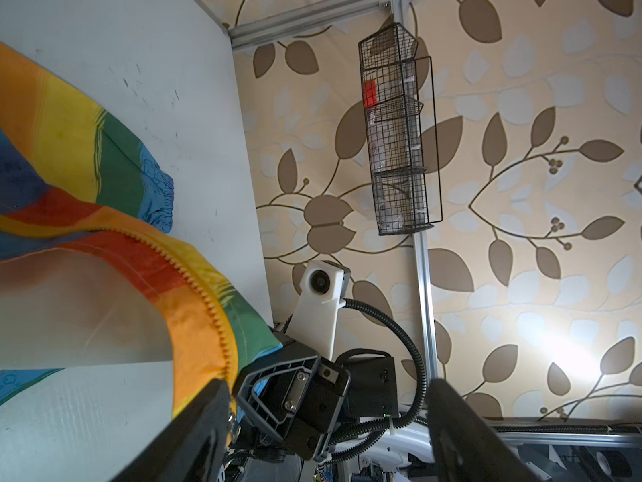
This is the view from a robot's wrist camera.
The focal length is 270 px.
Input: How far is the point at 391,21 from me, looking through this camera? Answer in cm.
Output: 62.8 centimeters
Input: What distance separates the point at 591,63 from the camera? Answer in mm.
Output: 557 millimeters
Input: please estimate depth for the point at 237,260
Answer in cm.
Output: 58.9 centimeters
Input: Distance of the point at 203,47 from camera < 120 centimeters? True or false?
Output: True
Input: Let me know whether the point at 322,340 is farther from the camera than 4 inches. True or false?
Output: True
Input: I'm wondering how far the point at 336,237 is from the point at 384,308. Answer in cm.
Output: 22.1 centimeters
